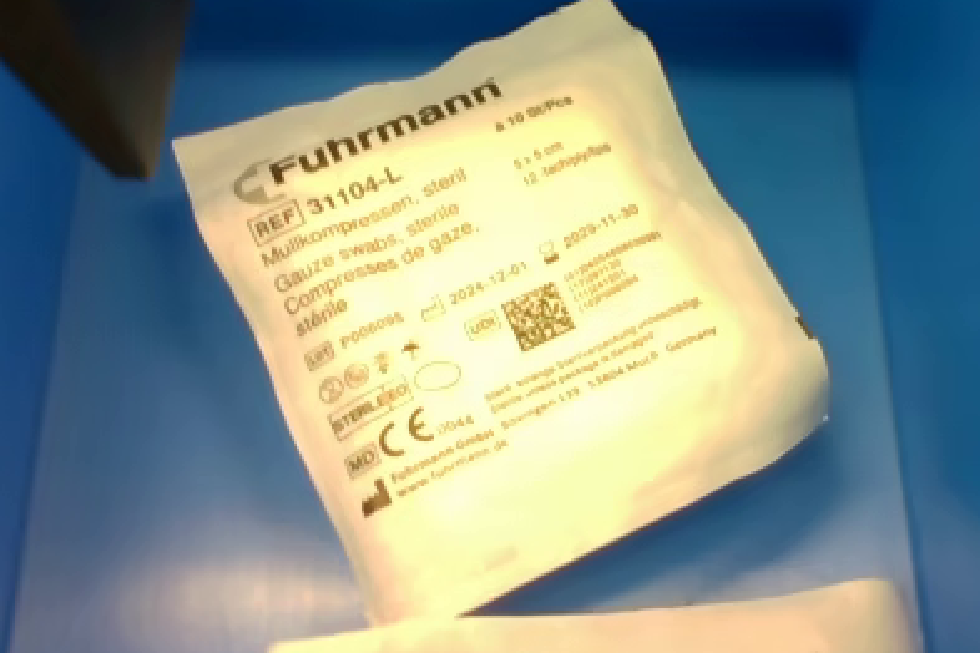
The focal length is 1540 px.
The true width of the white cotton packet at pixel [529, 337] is 7.3 cm.
